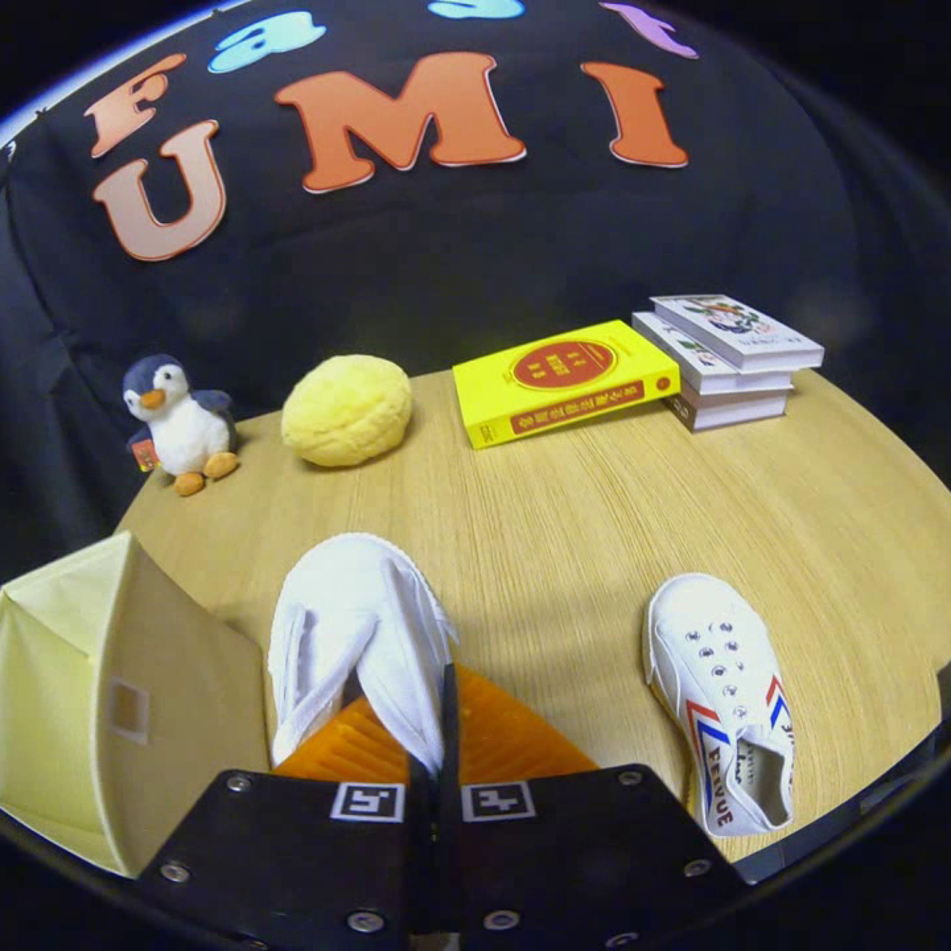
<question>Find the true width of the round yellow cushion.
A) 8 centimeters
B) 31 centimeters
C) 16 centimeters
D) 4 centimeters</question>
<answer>C)</answer>
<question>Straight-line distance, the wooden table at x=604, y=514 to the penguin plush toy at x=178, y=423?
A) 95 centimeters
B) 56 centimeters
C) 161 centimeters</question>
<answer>B)</answer>
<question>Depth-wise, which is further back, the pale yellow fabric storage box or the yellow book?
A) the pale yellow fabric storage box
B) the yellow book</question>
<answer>B)</answer>
